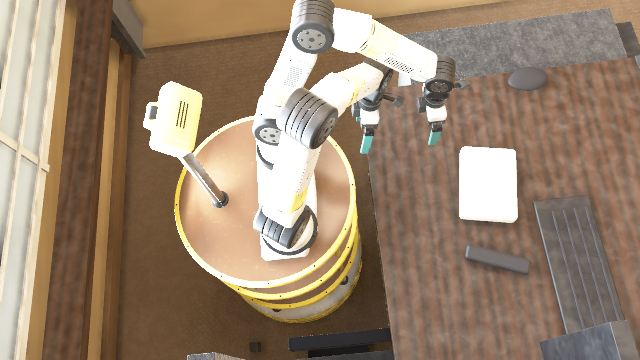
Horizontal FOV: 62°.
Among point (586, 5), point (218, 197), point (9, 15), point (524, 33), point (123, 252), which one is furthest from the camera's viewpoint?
point (586, 5)

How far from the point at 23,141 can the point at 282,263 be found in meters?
1.036

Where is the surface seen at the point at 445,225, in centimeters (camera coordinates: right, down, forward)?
(41.1, 14.9, 173.7)

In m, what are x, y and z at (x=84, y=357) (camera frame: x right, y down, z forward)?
(-0.770, 0.580, 1.733)

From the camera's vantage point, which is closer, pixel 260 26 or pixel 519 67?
pixel 519 67

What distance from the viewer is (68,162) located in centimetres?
197.4

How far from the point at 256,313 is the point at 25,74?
136.0 cm

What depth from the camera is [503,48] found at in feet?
6.624

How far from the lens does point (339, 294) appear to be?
7.336ft

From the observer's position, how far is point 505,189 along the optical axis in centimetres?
171.1

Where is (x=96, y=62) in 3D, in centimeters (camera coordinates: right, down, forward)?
(-89.8, -47.2, 213.0)

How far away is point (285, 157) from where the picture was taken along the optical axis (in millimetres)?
1180

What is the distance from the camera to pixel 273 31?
2.997m

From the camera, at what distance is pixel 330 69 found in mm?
2876

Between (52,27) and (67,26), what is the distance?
0.879ft

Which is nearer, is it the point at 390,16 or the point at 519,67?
the point at 519,67

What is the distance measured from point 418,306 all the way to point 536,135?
0.722 metres

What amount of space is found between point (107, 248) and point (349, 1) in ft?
5.759

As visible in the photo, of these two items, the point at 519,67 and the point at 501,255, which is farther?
the point at 519,67

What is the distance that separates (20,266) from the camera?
175.7 centimetres

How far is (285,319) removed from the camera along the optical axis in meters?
2.242

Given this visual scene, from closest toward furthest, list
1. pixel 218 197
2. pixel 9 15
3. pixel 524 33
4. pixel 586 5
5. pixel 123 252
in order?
pixel 218 197 → pixel 9 15 → pixel 524 33 → pixel 123 252 → pixel 586 5

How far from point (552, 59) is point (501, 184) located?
604 millimetres
